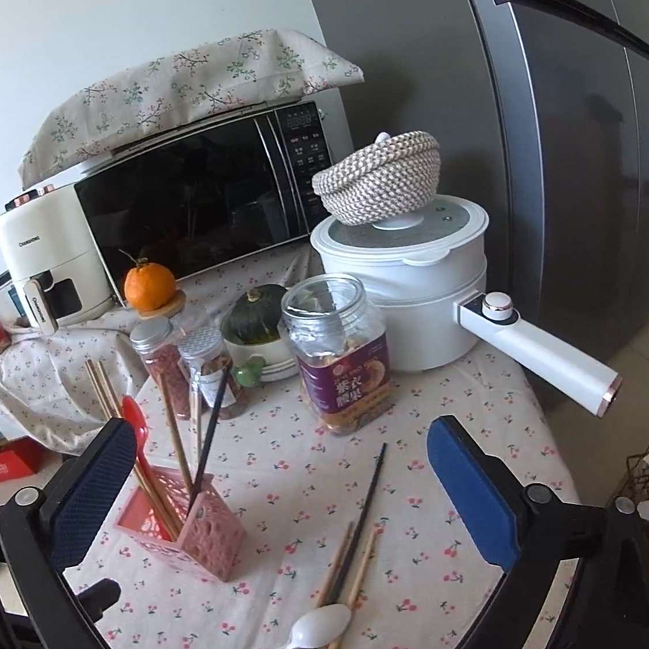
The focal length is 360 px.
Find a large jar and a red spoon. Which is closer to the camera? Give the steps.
Large jar: pixel (331, 325), depth ≈ 33.2 cm
Red spoon: pixel (131, 406), depth ≈ 28.3 cm
Compare the depths: 28.3 < 33.2
Closer to the camera: red spoon
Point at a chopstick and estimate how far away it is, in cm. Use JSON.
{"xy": [369, 542], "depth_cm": 27.1}
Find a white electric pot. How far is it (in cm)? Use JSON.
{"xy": [420, 265], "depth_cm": 32.8}
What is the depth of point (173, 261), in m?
0.606
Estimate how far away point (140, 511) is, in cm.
26.9
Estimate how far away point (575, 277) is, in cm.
43.6
